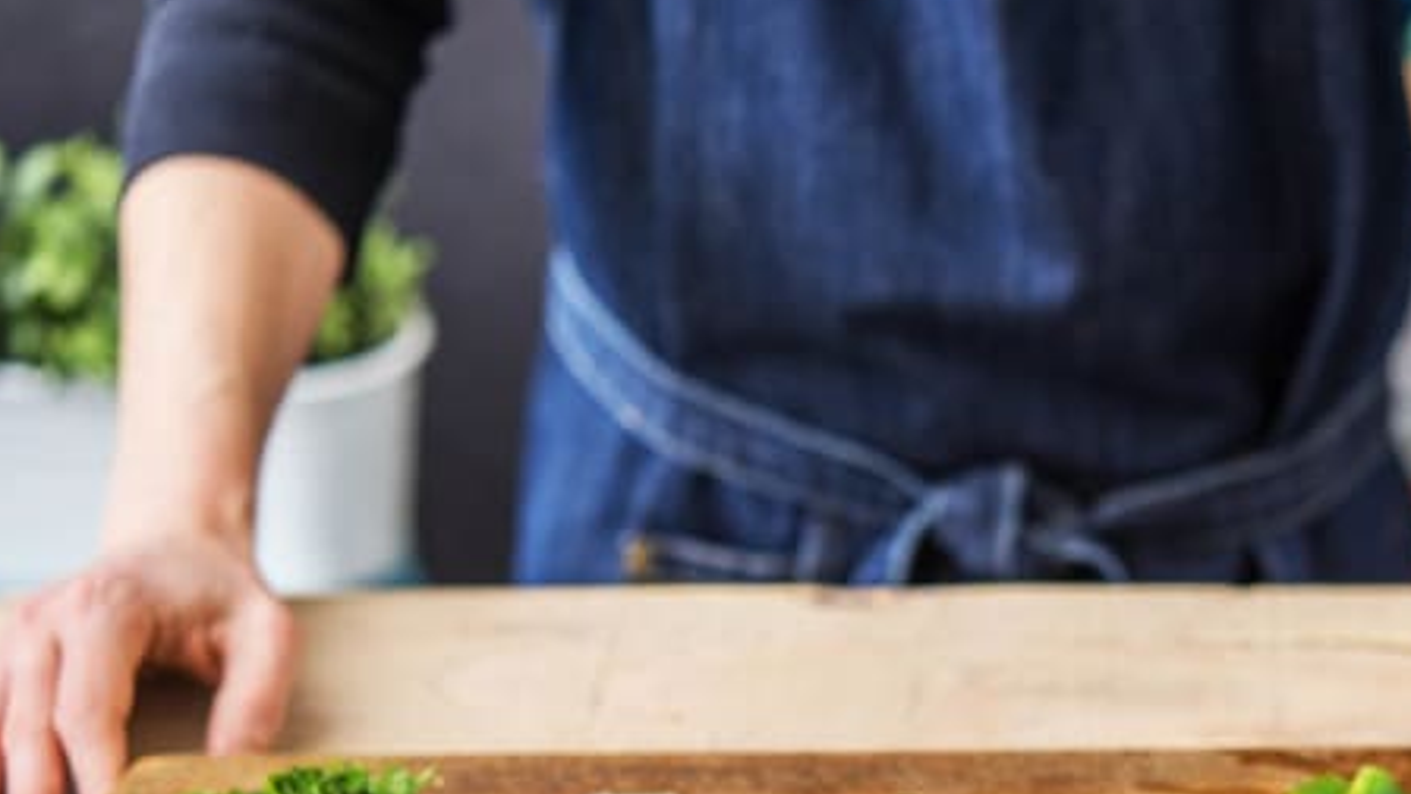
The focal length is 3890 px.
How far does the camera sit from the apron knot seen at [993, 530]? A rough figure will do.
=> 47 inches
